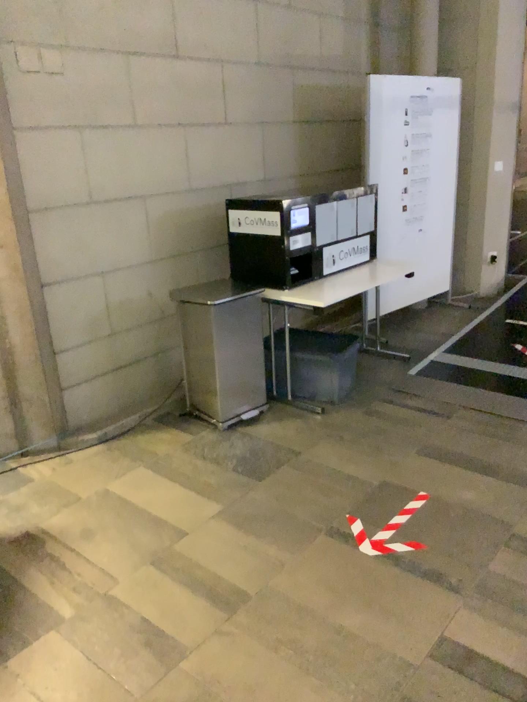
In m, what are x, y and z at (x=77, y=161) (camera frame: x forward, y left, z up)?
(3.18, 1.00, 0.98)

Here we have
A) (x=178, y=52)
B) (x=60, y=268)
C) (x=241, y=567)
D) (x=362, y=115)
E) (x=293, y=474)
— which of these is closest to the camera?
(x=241, y=567)

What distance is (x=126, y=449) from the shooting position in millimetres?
3188

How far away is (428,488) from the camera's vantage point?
105 inches

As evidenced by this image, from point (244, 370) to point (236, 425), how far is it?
327 millimetres

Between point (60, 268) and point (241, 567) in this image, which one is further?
point (60, 268)

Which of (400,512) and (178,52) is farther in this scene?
(178,52)

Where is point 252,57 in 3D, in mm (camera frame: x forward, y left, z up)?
(4090, 68, 1990)

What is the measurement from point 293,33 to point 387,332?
239 cm

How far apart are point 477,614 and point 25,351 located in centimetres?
238

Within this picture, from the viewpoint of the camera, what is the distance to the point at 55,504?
2717mm

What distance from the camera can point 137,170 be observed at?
11.5ft

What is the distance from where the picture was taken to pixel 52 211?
3.11 m

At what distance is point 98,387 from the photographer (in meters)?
3.56

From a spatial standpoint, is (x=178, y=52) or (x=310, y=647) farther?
(x=178, y=52)

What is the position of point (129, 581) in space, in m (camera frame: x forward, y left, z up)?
(2.20, 0.50, -0.89)

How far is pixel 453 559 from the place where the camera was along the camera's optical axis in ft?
7.29

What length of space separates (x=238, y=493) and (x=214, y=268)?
1825 mm

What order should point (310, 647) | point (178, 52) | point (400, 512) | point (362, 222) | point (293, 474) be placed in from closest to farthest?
point (310, 647), point (400, 512), point (293, 474), point (178, 52), point (362, 222)

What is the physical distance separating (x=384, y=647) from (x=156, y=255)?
8.63 ft

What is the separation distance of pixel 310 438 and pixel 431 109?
3091mm

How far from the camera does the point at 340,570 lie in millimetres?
2201

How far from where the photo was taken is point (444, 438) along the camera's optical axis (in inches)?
122
